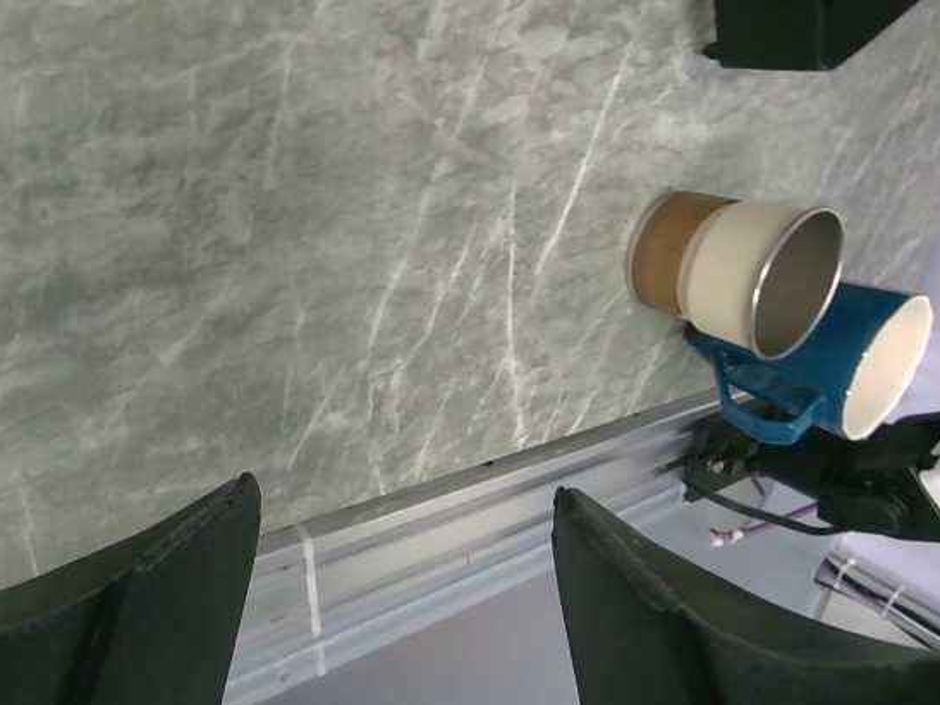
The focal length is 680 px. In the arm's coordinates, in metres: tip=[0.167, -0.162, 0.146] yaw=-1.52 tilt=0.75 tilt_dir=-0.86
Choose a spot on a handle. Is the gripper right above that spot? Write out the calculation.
Handle: pixel (784, 434)
Going straight down, the gripper lands at: (199, 329)
Error right in the image ≈ 0.264 m
Error up in the image ≈ -0.079 m
Image right, in the arm's axes = (cos(yaw), sin(yaw)) = (cos(-1.52), sin(-1.52)) = (0.051, -0.999)
Image up, in the arm's axes = (-sin(yaw), cos(yaw)) = (0.999, 0.051)
Move = error right × image right + error up × image up = 0.264 × (0.051, -0.999) + (-0.079) × (0.999, 0.051) = (-0.065, -0.268) m
Target = tip + move = (0.167, -0.162) + (-0.065, -0.268) = (0.102, -0.430) m
Distance to move = √((-0.065)² + (-0.268)²) = 0.276 m
Lined up (within 0.02 m)? 0.276 ≥ 0.02, so no
